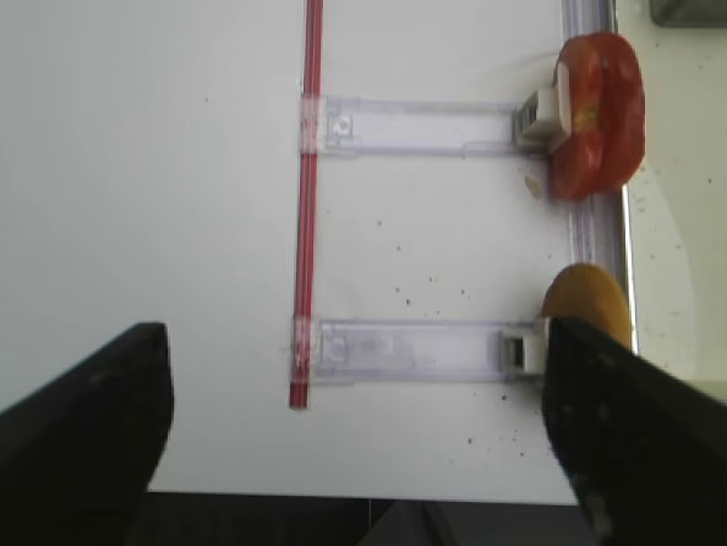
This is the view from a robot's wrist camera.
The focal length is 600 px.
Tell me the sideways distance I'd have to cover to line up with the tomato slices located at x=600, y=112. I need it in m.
right by 0.131 metres

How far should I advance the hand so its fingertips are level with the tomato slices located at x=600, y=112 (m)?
~0.214 metres

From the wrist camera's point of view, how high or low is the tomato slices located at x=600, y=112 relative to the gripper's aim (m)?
up by 0.009 metres

